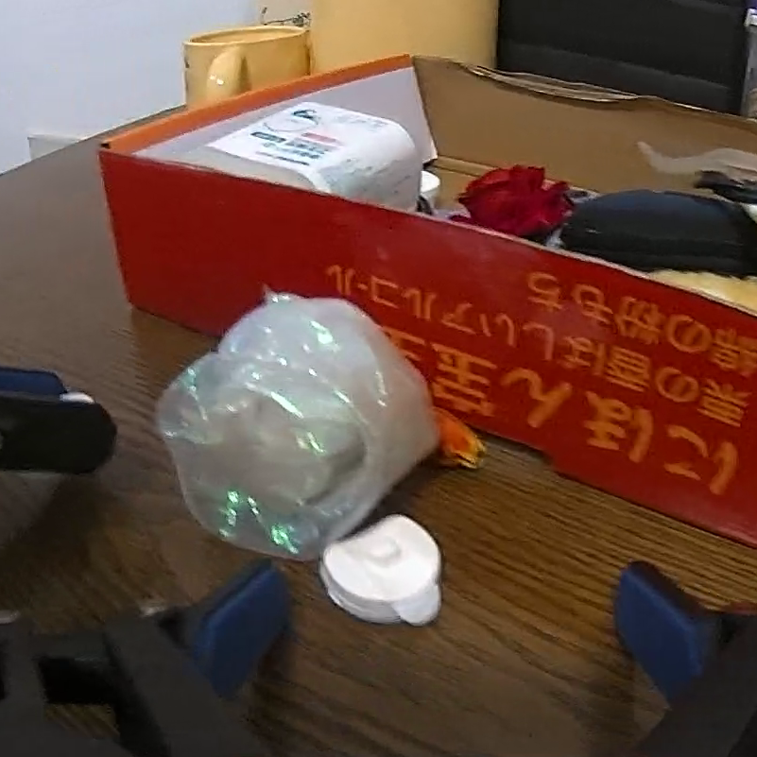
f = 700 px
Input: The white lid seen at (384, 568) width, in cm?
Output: Maybe 2.9 cm.
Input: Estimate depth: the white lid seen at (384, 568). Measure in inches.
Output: The camera is 6.3 in from the white lid seen at (384, 568).
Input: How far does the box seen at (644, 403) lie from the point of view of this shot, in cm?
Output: Looks like 17.2 cm.
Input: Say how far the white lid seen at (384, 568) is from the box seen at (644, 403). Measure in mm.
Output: About 76 mm.
